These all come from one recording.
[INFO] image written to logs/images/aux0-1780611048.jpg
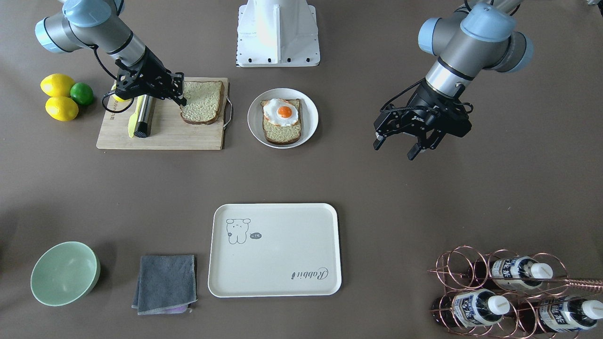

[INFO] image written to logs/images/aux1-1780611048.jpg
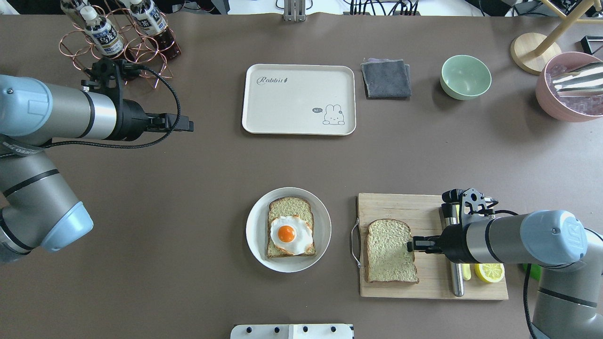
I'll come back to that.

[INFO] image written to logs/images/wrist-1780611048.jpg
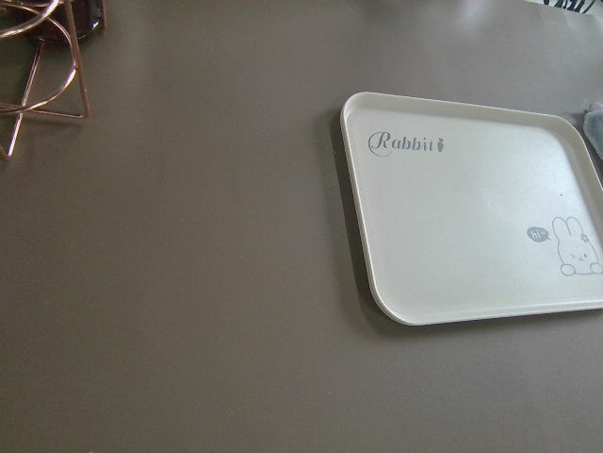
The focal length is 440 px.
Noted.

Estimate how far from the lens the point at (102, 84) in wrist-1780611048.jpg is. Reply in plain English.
Estimated at 34.7 cm.

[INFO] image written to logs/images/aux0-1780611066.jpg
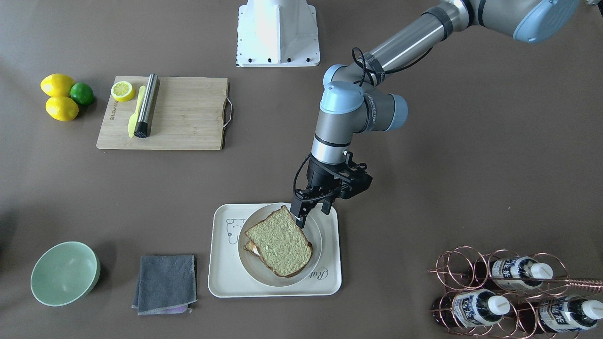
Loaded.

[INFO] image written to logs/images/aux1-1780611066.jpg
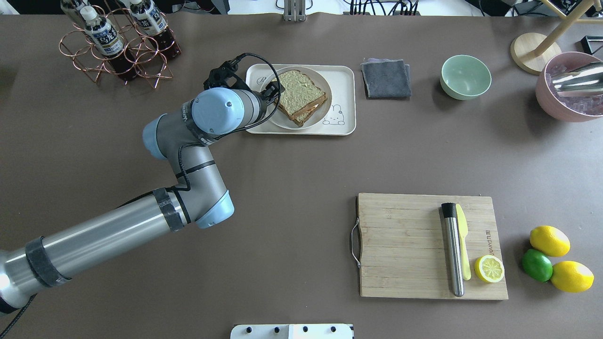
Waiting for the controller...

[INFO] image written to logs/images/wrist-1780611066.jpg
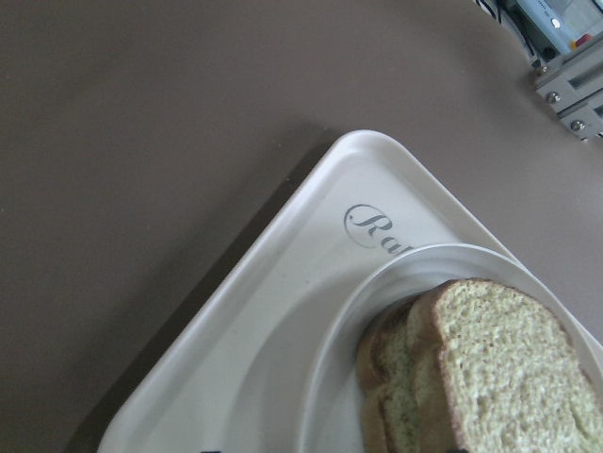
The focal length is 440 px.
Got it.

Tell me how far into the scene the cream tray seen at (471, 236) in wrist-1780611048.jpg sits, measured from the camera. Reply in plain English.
Depth: 40.9 cm.

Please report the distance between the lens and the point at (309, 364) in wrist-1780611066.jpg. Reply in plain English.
The depth is 19.8 cm.

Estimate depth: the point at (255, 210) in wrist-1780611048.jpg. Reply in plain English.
Maybe 34.9 cm.

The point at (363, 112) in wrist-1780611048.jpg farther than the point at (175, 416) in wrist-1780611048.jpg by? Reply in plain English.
It's 14.4 cm deeper.

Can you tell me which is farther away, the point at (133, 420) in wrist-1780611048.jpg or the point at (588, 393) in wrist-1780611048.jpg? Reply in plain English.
The point at (588, 393) in wrist-1780611048.jpg sits farther back.

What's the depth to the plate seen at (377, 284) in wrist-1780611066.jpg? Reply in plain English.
Somewhere near 21.7 cm.

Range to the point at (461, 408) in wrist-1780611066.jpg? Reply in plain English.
16.2 cm.

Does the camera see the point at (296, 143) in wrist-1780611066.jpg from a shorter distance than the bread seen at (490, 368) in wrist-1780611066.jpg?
No

